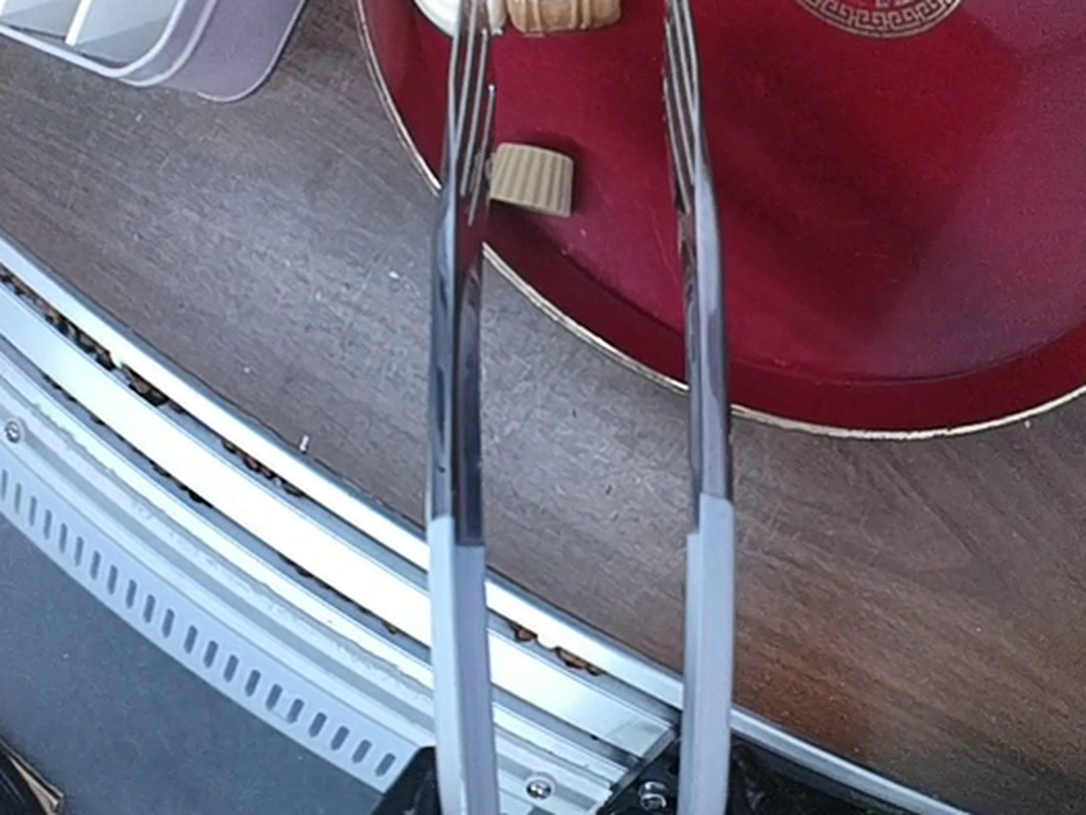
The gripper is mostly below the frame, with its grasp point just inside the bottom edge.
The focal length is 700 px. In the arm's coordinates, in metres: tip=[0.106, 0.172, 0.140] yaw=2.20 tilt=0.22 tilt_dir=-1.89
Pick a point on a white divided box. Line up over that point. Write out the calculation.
White divided box: pixel (96, 9)
Going straight down, the gripper lands at: (636, 475)
Offset right in the picture ≈ -0.152 m
Offset up in the picture ≈ 0.156 m
Picture right, in the arm's axes = (cos(yaw), sin(yaw)) = (cos(2.20), sin(2.20)) = (-0.589, 0.808)
Picture up, in the arm's axes = (-sin(yaw), cos(yaw)) = (-0.808, -0.589)
Move = offset right × picture right + offset up × picture up = -0.152 × (-0.589, 0.808) + 0.156 × (-0.808, -0.589) = (-0.037, -0.215) m
Goal = tip + move = (0.106, 0.172) + (-0.037, -0.215) = (0.069, -0.043) m
Length of the move = √((-0.037)² + (-0.215)²) = 0.218 m
Lined up before the move (within 0.02 m)? 0.218 ≥ 0.02, so no
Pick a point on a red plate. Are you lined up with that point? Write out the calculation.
Red plate: pixel (964, 112)
Going straight down, the gripper lands at: (636, 475)
Offset right in the picture ≈ 0.102 m
Offset up in the picture ≈ 0.116 m
Picture right, in the arm's axes = (cos(yaw), sin(yaw)) = (cos(2.20), sin(2.20)) = (-0.589, 0.808)
Picture up, in the arm's axes = (-sin(yaw), cos(yaw)) = (-0.808, -0.589)
Move = offset right × picture right + offset up × picture up = 0.102 × (-0.589, 0.808) + 0.116 × (-0.808, -0.589) = (-0.154, 0.014) m
Goal = tip + move = (0.106, 0.172) + (-0.154, 0.014) = (-0.048, 0.186) m
Length of the move = √((-0.154)² + 0.014²) = 0.155 m
Lined up (within 0.02 m)? 0.155 ≥ 0.02, so no
